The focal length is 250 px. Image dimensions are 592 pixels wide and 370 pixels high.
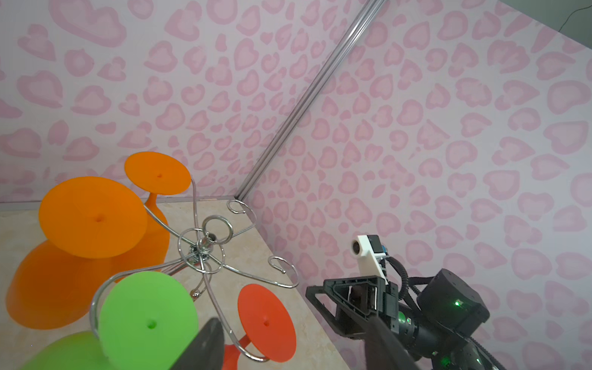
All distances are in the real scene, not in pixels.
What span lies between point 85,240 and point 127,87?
42.1 centimetres

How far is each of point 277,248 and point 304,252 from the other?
119 millimetres

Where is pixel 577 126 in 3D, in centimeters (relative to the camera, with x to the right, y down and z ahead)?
(63.0, -12.1, 57.6)

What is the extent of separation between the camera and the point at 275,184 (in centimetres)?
98.0

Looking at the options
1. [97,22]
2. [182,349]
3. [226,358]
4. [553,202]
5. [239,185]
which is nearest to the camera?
[182,349]

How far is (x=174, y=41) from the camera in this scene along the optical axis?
1.671 ft

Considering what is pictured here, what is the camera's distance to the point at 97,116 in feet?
1.658

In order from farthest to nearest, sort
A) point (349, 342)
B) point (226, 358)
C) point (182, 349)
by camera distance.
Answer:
point (349, 342), point (226, 358), point (182, 349)

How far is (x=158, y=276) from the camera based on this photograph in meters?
0.206

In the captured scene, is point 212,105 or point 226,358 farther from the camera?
point 212,105

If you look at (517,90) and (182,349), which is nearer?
(182,349)

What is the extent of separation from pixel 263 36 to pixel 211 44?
5.40 inches

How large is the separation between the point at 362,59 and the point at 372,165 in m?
0.318

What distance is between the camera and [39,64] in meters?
0.399

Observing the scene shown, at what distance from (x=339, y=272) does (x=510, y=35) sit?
76.1 cm

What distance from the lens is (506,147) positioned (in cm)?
63.7

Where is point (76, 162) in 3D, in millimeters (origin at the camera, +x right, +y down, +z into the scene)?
(-472, -45, 536)

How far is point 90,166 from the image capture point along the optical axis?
563 millimetres

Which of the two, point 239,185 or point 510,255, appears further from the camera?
point 239,185

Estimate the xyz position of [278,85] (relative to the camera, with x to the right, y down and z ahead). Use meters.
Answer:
(-0.053, -0.283, 0.778)

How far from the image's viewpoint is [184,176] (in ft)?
1.095

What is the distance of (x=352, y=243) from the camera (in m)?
0.427

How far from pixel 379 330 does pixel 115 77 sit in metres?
0.598
